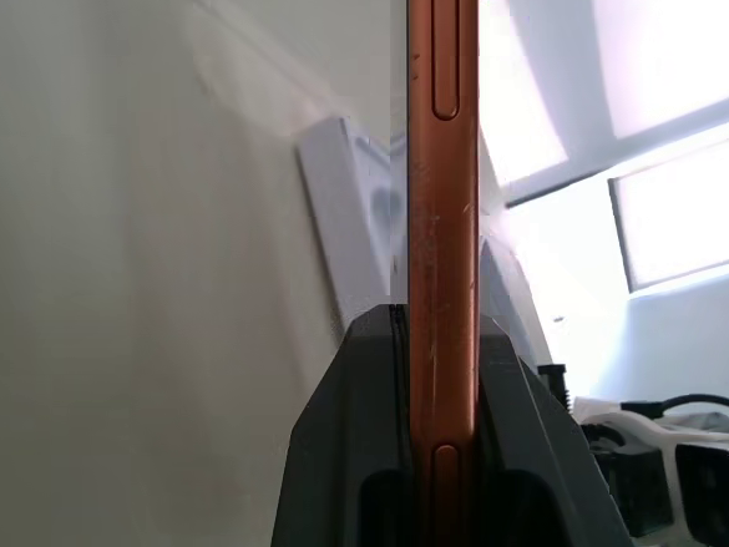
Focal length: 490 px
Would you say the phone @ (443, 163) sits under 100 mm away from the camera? Yes
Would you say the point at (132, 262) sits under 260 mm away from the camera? Yes
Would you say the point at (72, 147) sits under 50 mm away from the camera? No
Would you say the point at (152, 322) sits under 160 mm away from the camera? Yes
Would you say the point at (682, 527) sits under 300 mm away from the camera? Yes
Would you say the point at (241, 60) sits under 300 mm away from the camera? Yes
